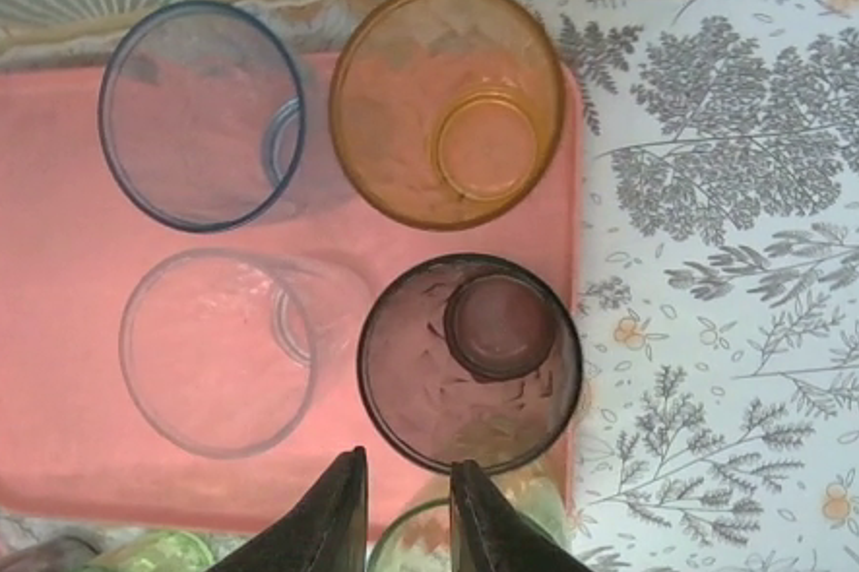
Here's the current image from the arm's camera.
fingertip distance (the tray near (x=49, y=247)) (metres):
0.392
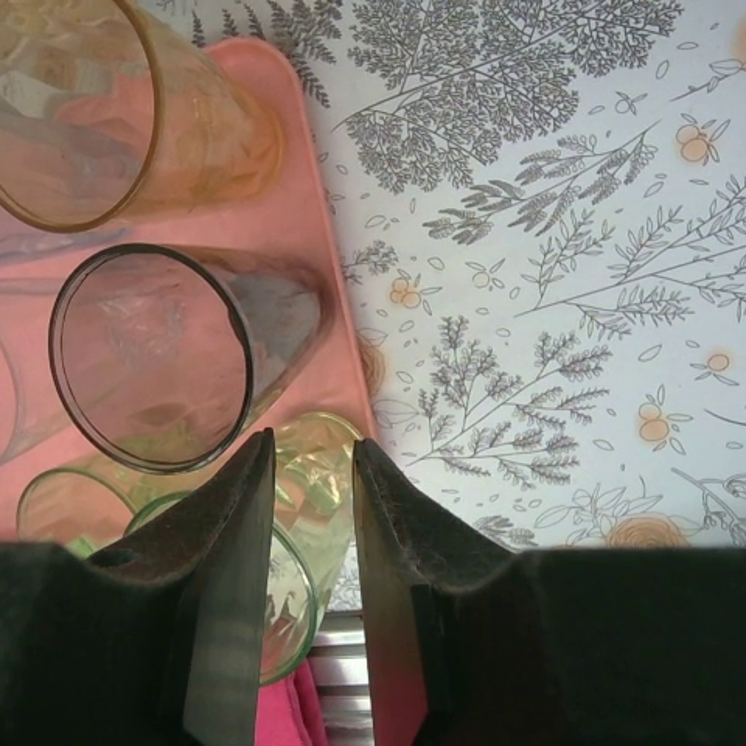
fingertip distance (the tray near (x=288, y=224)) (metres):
0.205
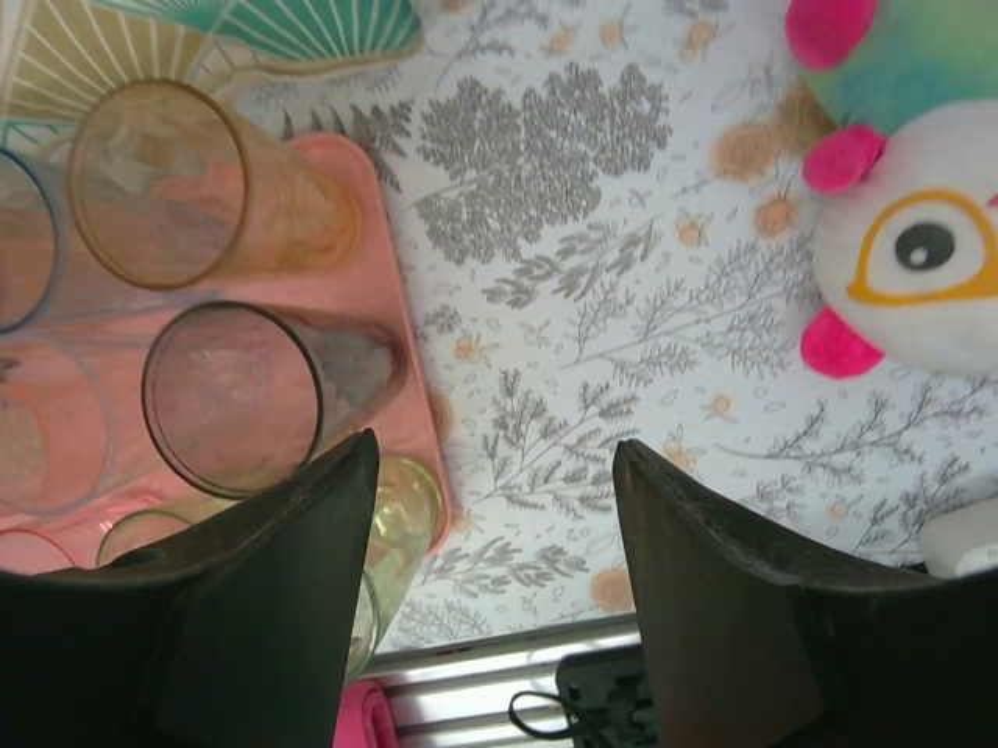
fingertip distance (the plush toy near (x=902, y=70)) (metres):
0.256
